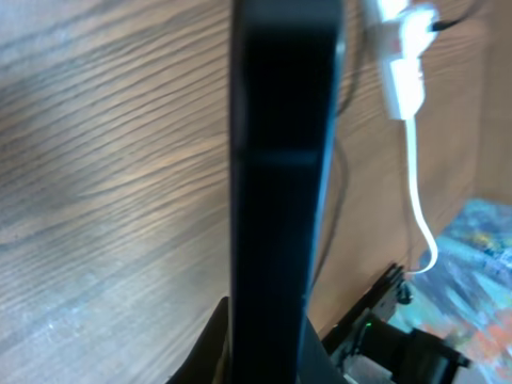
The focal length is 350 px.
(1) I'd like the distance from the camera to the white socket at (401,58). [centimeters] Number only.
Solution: 45.1
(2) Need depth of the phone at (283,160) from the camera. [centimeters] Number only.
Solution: 4.4
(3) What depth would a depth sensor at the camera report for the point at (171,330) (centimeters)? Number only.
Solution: 33.2
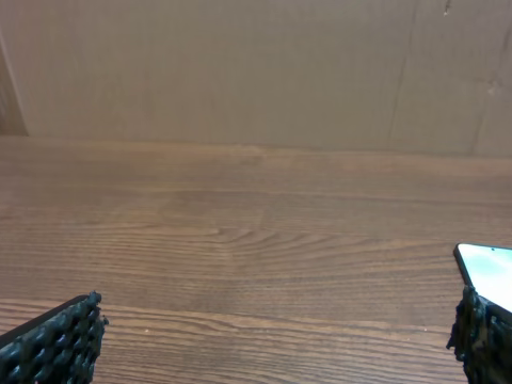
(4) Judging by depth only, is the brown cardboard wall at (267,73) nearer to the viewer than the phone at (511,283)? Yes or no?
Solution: no
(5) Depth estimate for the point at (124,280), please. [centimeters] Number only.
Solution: 33.9
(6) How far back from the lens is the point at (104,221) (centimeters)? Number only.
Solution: 42.4
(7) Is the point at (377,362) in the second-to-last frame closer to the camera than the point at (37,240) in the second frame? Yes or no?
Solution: no
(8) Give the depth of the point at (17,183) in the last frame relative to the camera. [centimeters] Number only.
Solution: 50.8
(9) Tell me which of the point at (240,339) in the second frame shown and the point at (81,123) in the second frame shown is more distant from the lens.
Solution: point at (81,123) in the second frame shown
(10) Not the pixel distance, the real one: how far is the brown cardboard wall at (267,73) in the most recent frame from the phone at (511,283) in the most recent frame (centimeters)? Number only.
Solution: 43.9
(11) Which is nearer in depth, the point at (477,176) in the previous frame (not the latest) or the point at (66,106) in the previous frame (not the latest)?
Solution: point at (66,106) in the previous frame (not the latest)
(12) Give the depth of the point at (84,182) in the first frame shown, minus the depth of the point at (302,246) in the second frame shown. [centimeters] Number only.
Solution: -13.3
